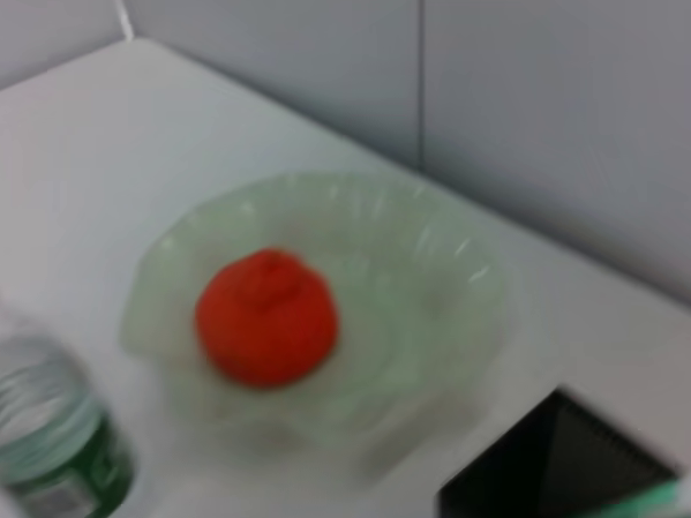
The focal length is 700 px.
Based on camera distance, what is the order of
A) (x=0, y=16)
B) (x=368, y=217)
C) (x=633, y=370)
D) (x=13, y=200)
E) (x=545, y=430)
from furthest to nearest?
(x=0, y=16)
(x=13, y=200)
(x=368, y=217)
(x=633, y=370)
(x=545, y=430)

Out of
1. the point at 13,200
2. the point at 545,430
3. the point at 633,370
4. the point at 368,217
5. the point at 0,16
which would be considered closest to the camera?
the point at 545,430

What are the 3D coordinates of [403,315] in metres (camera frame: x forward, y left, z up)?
(0.434, -0.036, -0.035)

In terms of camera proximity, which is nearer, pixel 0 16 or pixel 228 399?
pixel 228 399

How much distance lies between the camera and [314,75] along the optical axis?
0.64 m

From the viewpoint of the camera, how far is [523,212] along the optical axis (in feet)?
1.79

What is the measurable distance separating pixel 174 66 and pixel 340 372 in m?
0.44

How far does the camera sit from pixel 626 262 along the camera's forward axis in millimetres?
504

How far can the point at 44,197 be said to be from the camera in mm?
572

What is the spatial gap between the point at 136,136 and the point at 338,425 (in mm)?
360

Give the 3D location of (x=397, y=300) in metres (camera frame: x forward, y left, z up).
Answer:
(0.443, -0.033, -0.026)

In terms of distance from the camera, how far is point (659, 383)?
40.1cm

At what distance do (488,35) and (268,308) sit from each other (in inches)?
9.92

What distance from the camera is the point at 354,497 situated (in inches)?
14.21

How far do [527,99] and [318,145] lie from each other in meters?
0.18

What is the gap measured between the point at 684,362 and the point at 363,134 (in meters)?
0.34

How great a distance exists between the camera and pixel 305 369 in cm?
40.0

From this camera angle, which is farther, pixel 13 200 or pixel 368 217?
pixel 13 200

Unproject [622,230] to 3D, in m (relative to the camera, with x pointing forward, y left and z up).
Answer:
(0.490, -0.193, 0.020)

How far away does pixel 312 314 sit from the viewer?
0.39 metres

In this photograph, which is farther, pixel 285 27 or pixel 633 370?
pixel 285 27

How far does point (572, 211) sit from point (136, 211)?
1.087ft

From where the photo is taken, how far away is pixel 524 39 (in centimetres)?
46.8
